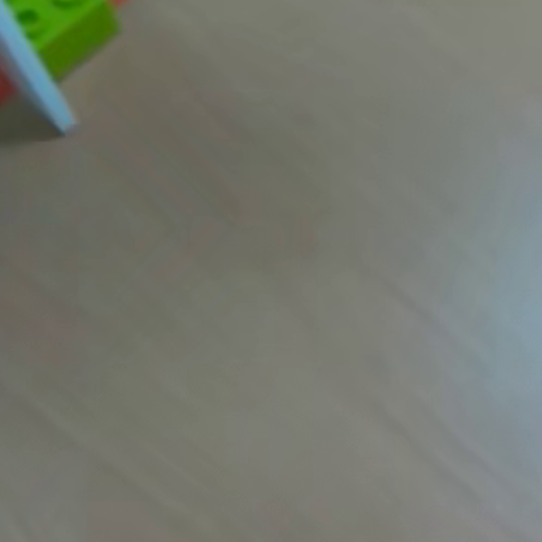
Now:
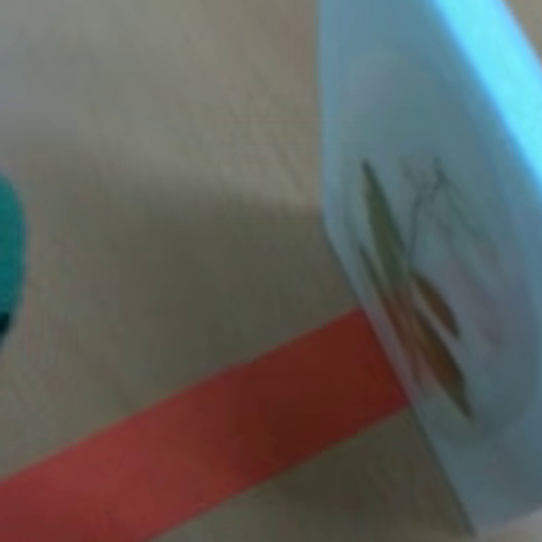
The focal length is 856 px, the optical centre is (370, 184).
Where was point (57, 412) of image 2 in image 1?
out of view
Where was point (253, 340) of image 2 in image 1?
out of view
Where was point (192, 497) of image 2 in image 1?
out of view
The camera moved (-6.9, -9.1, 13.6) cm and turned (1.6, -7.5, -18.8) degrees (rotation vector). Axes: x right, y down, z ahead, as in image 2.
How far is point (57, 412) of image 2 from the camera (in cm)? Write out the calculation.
In image 1: out of view, so can't triangulate
Estimated depth ≈ 15.1 cm
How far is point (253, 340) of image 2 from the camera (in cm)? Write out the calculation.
In image 1: out of view, so can't triangulate
Estimated depth ≈ 15.6 cm
